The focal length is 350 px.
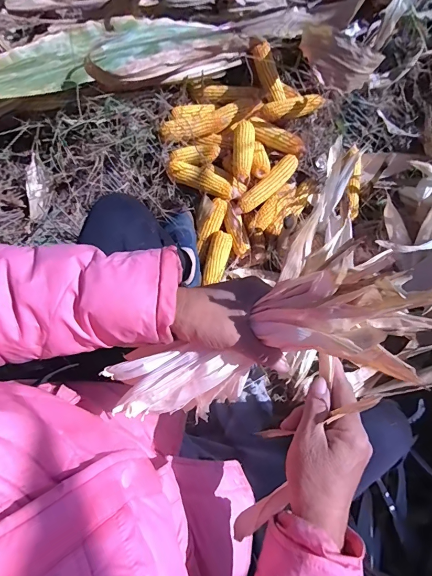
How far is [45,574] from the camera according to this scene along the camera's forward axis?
0.519 ft

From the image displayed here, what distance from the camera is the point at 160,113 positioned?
97.9 centimetres

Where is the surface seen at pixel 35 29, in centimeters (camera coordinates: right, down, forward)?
(-44.4, -63.0, 91.2)

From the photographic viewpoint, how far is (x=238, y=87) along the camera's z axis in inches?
40.62

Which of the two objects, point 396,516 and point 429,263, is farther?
point 429,263

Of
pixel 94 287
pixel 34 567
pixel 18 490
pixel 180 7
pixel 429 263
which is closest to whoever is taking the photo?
pixel 34 567

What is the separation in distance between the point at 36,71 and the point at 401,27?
978 millimetres

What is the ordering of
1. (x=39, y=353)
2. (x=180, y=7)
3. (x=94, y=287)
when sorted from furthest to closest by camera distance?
1. (x=180, y=7)
2. (x=39, y=353)
3. (x=94, y=287)

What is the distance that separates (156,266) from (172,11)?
1003 millimetres

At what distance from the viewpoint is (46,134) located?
969 millimetres

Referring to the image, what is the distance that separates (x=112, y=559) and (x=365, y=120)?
121.3 cm

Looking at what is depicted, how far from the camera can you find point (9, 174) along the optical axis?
3.304 feet

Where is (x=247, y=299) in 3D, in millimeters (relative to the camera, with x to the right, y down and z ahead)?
(25, 10, 284)

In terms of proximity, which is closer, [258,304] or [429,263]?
[258,304]

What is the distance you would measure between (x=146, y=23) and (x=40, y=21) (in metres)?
0.253

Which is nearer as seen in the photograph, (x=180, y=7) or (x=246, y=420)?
(x=246, y=420)

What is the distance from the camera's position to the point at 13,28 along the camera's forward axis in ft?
2.820

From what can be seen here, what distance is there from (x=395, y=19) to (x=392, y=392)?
37.25 inches

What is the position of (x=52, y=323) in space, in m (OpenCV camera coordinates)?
(-0.133, 0.030, 0.286)

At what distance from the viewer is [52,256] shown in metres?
0.293

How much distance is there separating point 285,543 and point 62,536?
165 millimetres

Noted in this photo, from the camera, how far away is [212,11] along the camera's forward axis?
1.054m

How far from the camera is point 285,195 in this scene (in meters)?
0.951
